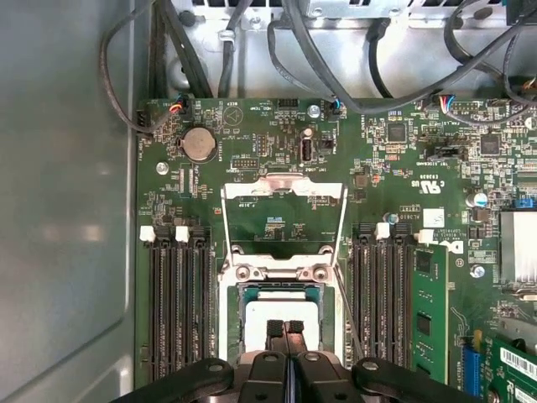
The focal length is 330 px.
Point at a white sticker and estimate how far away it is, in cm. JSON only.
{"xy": [433, 216], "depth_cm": 20.4}
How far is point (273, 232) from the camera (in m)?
0.21
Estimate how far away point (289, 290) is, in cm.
19.8
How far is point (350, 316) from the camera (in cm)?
20.1
